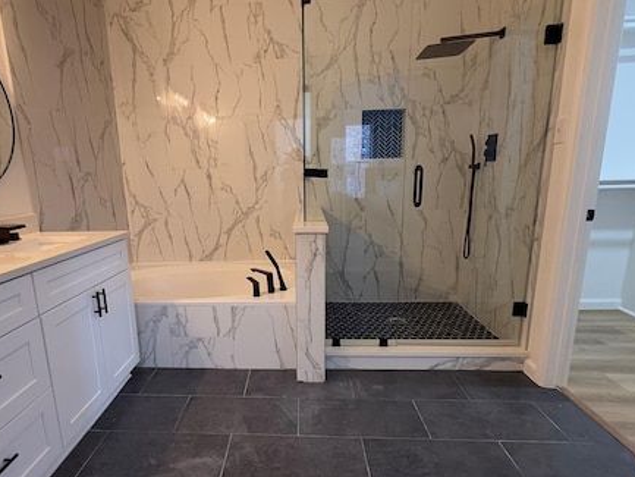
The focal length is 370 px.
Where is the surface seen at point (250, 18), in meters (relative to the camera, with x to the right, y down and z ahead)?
(-0.56, -1.73, 3.01)

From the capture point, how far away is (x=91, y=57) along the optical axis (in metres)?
2.67

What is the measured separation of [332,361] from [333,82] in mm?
2192

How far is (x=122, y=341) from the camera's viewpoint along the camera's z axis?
6.37 ft

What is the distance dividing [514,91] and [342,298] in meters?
1.96

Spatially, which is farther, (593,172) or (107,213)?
(107,213)

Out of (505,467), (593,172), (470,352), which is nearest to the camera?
(505,467)

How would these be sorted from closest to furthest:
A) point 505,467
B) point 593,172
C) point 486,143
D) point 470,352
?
point 505,467 → point 593,172 → point 470,352 → point 486,143

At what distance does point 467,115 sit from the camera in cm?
327

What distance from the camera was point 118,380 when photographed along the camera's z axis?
6.18 feet

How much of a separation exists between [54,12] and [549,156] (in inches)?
121

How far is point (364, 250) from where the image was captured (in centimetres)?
340

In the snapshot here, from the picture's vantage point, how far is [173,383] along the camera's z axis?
2095mm

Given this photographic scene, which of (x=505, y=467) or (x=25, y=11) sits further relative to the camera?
(x=25, y=11)

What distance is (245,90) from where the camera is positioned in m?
3.08

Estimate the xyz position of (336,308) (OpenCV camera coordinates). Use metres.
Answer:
(0.14, 0.61, 3.22)

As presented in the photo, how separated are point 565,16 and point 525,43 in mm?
402

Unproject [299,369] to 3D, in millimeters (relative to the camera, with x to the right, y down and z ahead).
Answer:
(-119, 779, 2186)

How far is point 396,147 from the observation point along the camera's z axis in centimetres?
328

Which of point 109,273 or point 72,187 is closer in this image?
point 109,273

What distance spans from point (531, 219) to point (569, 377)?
95cm

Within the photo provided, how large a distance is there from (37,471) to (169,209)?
224 cm

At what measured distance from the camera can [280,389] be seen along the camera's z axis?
82.3 inches
